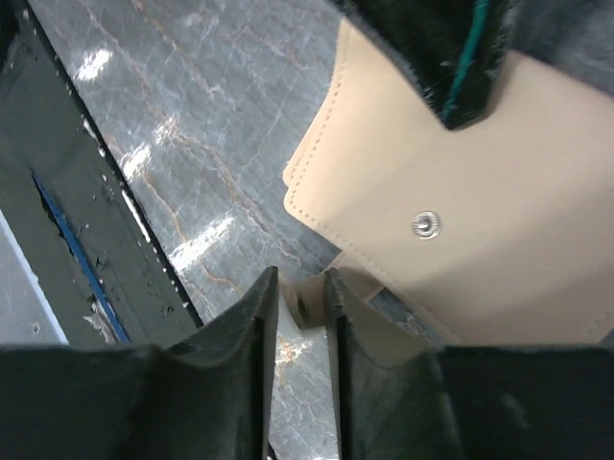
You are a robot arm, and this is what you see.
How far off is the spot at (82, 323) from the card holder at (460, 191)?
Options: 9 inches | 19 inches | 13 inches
9 inches
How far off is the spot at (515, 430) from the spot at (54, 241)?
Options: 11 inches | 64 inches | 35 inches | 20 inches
11 inches
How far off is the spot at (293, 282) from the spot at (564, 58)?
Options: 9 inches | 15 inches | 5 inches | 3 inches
5 inches
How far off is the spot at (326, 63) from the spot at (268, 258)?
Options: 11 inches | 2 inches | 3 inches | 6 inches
3 inches
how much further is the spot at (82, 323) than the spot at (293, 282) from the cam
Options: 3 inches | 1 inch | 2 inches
3 inches
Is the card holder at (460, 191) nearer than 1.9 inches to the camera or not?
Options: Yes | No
No
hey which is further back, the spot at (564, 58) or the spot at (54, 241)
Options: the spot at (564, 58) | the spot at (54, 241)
the spot at (54, 241)
